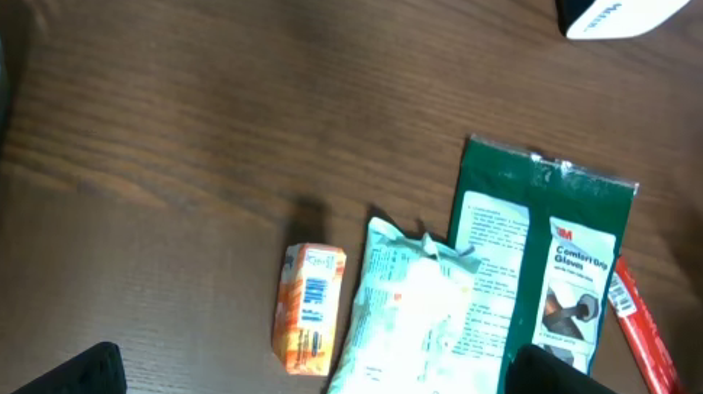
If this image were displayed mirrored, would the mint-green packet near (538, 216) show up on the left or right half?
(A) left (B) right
A
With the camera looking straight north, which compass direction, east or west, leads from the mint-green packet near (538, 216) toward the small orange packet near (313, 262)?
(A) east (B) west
B
